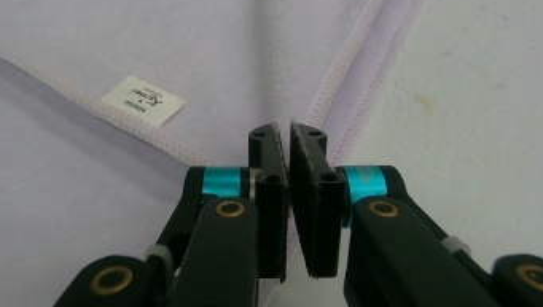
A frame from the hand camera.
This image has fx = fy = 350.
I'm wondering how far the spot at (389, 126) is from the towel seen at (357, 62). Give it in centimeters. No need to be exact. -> 4cm
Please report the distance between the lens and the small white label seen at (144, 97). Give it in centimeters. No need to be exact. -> 15cm
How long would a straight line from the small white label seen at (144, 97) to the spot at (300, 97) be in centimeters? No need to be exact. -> 7cm
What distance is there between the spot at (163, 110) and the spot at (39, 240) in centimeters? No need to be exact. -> 7cm
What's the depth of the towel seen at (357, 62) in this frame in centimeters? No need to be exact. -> 16cm
